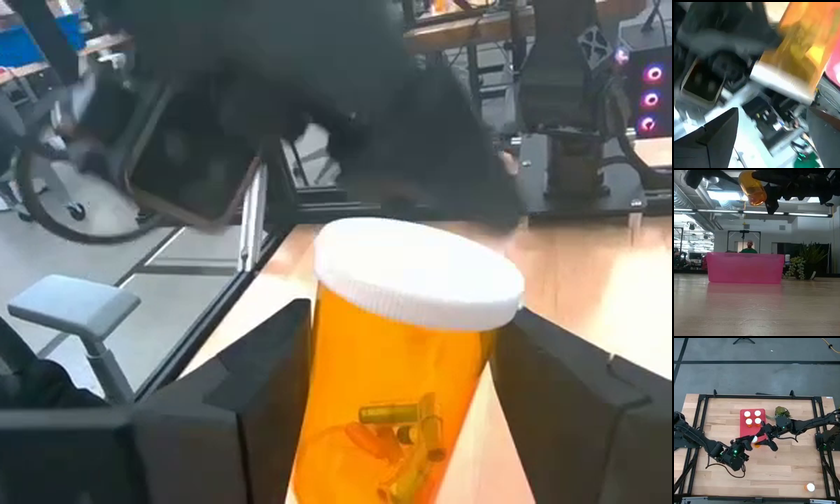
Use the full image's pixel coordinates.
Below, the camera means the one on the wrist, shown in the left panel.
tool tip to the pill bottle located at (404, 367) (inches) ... 0.9
